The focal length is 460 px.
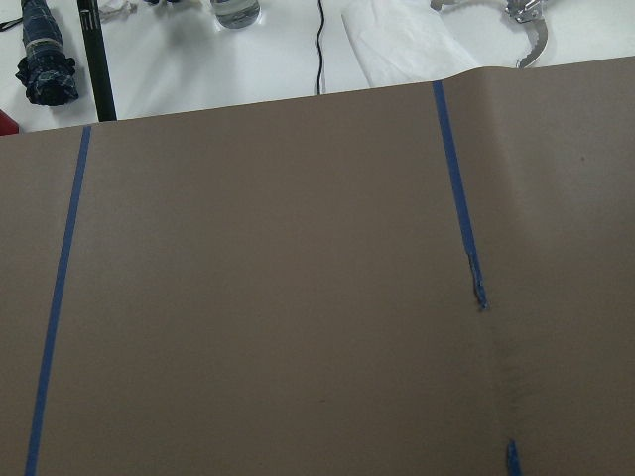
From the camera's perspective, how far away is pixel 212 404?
0.385m

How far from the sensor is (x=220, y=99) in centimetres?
61.5

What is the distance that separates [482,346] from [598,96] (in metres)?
0.263

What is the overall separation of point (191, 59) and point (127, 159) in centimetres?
22.4

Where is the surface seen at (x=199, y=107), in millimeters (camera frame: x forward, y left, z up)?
(617, 158, 178)

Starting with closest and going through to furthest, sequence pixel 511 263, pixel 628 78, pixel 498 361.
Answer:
pixel 498 361 → pixel 511 263 → pixel 628 78

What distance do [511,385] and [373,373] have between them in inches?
4.13

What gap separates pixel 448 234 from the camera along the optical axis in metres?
0.406

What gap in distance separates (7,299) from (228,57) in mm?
405

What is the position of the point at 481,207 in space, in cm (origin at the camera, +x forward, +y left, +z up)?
(41.0, -14.5, 2.9)

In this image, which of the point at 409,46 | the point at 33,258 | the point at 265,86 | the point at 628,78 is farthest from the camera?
the point at 265,86

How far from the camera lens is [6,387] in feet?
1.389

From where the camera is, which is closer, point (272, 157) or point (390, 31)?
point (272, 157)

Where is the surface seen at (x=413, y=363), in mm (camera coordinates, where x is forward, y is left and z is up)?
(371, -76, -99)

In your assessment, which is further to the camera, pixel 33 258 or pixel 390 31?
pixel 390 31

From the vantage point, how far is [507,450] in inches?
13.22

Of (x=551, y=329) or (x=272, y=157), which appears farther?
(x=272, y=157)

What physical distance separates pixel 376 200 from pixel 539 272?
0.151 meters

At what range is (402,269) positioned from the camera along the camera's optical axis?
402mm

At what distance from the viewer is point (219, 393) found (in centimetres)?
38.8

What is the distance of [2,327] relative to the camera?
44.8 centimetres

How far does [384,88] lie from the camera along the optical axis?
0.477 m

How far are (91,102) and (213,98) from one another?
191 mm
